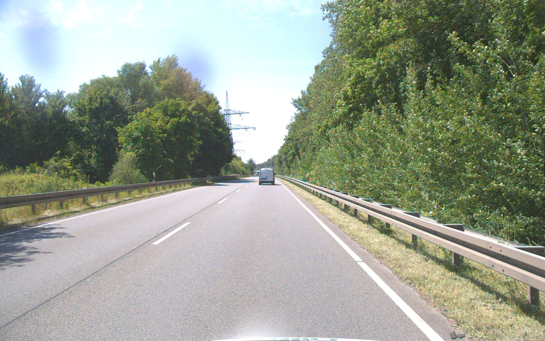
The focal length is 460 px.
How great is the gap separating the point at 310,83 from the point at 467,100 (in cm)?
5675

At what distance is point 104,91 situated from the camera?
60647 millimetres

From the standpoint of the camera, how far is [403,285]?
6.16 meters

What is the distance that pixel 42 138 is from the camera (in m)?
54.5

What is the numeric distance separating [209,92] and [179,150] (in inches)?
1014

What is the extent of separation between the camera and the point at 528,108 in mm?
8800

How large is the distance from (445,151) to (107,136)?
53456 millimetres

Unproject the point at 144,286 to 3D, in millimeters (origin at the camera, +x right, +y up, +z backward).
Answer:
(-1754, -1500, -6089)

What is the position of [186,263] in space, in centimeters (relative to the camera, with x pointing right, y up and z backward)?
(-149, -150, -754)

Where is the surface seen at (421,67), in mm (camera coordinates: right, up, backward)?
(5267, 3461, -16639)

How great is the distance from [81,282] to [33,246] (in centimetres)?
379

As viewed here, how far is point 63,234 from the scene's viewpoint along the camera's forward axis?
1085 centimetres

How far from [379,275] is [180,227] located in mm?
6888

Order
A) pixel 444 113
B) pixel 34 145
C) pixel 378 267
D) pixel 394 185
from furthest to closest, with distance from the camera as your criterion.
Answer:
1. pixel 34 145
2. pixel 394 185
3. pixel 444 113
4. pixel 378 267

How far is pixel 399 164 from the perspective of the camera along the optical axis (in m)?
14.4

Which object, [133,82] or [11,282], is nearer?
[11,282]

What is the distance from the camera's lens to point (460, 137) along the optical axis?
9.84m

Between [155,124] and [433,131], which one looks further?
[155,124]

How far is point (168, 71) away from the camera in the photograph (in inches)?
2562

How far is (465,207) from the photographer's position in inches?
412

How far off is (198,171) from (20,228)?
4990cm

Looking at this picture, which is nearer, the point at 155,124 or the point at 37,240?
the point at 37,240

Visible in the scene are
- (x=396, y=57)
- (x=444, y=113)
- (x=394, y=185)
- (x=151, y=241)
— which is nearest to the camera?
(x=151, y=241)
